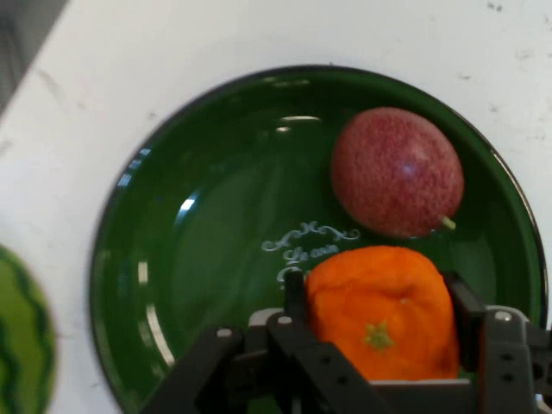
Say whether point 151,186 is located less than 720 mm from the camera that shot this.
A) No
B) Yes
B
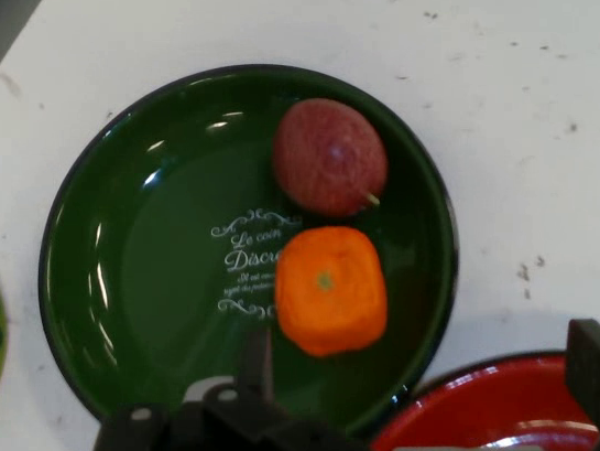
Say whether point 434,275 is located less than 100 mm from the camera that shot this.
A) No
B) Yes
A
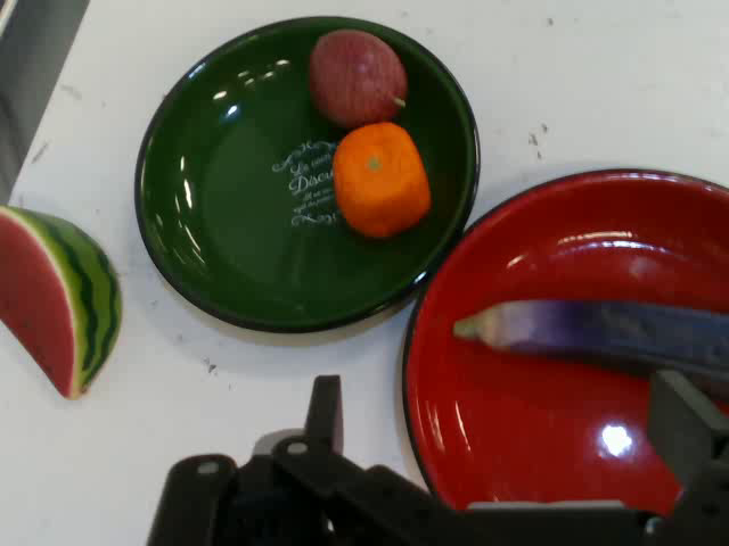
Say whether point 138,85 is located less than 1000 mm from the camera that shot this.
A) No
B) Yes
B
